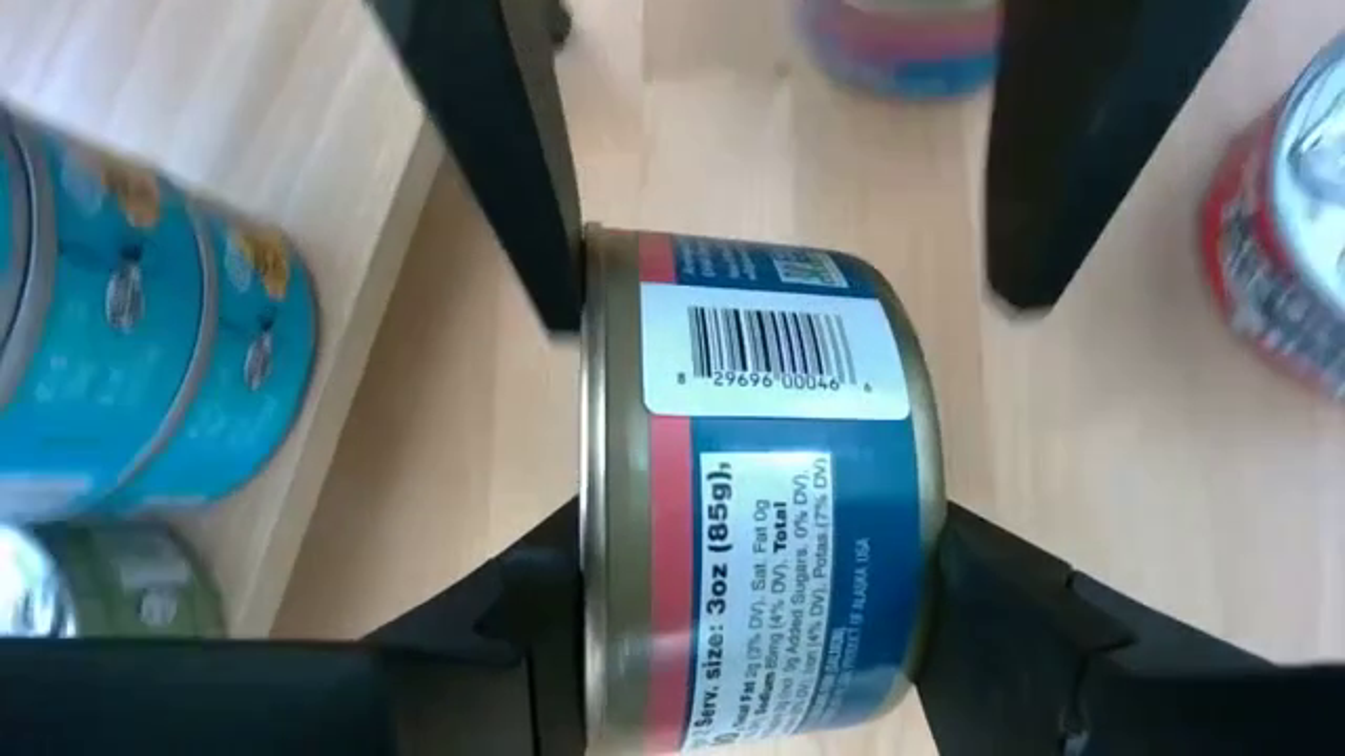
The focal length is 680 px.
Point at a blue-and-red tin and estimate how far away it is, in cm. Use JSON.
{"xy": [755, 488], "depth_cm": 7.4}
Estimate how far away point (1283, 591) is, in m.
0.150
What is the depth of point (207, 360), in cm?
14.5
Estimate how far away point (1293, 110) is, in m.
0.140
